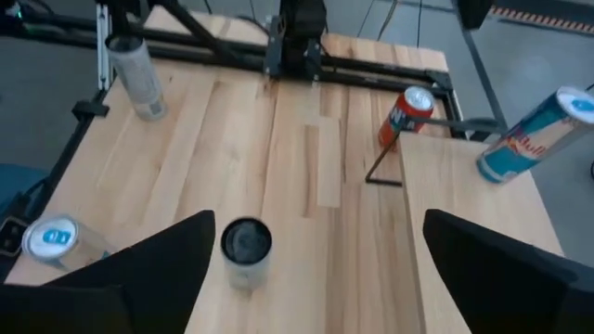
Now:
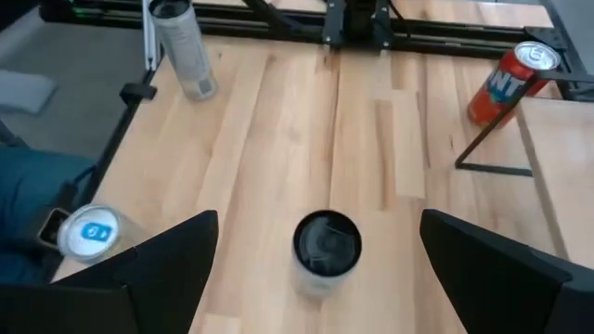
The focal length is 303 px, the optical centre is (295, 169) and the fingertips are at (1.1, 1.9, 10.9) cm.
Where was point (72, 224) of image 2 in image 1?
[34, 230]
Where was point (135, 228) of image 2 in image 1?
[91, 233]
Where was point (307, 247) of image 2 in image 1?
[234, 245]
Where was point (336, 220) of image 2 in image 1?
[255, 225]
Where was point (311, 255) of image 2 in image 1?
[234, 251]
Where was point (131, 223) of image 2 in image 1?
[86, 228]
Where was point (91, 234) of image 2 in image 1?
[52, 238]
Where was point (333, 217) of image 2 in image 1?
[253, 223]
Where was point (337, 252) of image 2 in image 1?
[253, 247]
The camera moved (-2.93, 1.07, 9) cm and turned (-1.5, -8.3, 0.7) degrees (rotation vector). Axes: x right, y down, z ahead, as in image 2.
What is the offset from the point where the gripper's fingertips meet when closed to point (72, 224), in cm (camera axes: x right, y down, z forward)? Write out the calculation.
In image 1: (34, 230)
Lens distortion: small
Corrected for the turn = (34, 230) rotated by (1.5, 8.3, -0.7) degrees = (104, 219)
Parallax in x = 104 − 72 = 32 px
Pixels from centre = 104 − 295 = -191 px
Depth = (focal length × move right − pixels from centre × move ahead) ÷ parallax = (303 × (-2.93) − (-191) × 9) ÷ 32 = (-887.79 − (-1719)) ÷ 32 = 831.21 ÷ 32 = 26.0 cm
Right of the camera ≈ -19.3 cm
Down from the camera ≈ 4.8 cm
From the fingertips = (right, down, depth) − fingertips = (-19.3, 4.8, 26.0) − (1.1, 1.9, 10.9) = (-20.4, 2.9, 15.1) cm
Would closing now pinch that exact spot? no
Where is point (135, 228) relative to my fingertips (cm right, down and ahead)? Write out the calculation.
In image 1: (91, 233)
Lens distortion: small, but there's too little parallax to triangulate reliably
Estimated depth ≈ 30.8 cm
Right of the camera = (x − centre x) × depth ÷ focal length = (135 − 295) × 30.8 ÷ 303 = -16.3 cm
Down from the camera = (y − centre y) × depth ÷ focal length = (228 − 169) × 30.8 ÷ 303 = 6.0 cm
From the fingertips = (right, down, depth) − fingertips = (-16.3, 6.0, 30.8) − (1.1, 1.9, 10.9) = (-17.4, 4.1, 19.9) cm
Would closing now pinch that exact spot? no
